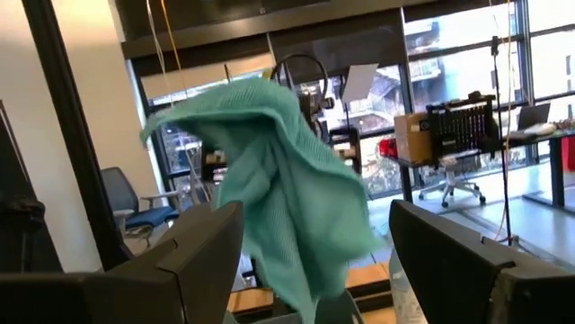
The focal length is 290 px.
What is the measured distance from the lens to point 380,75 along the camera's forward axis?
353.5cm

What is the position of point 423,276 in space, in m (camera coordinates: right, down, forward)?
(0.038, 0.033, 0.083)

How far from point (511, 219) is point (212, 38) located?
3.620 metres

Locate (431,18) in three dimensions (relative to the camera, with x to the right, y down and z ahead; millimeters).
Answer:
(1666, -1718, 3464)

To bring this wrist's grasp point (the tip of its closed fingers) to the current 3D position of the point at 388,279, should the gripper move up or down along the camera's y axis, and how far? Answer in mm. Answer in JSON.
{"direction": "down", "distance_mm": 275}

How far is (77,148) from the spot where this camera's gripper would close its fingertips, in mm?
628

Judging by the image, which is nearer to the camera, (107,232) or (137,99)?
(107,232)

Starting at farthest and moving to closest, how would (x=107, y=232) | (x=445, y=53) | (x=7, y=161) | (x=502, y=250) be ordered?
(x=445, y=53), (x=7, y=161), (x=107, y=232), (x=502, y=250)

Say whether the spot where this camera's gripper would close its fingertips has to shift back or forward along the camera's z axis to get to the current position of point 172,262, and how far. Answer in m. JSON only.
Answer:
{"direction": "back", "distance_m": 0.048}

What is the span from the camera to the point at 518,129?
2.579m

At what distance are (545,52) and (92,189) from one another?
15.635ft

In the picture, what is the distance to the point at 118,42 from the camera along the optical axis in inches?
127.76

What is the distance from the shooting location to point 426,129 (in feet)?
7.427

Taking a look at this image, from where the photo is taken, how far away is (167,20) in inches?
128.73

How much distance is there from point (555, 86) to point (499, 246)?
482.8 cm

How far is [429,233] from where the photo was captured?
80mm

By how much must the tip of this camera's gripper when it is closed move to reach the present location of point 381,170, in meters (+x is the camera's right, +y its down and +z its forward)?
(1.075, 0.090, 3.463)

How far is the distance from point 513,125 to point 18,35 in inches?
186.61

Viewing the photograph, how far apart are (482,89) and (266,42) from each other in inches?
107.05

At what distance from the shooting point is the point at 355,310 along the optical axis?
0.498 m

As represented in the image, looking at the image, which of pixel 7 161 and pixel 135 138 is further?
pixel 135 138

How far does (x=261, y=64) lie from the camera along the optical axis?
351.6 cm

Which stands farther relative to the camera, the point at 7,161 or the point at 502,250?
the point at 7,161

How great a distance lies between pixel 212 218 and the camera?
87 millimetres

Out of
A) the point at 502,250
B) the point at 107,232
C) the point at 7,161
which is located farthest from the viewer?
the point at 7,161

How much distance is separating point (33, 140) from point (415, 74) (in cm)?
402.8

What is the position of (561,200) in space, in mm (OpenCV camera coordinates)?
(2528, 364, 2715)
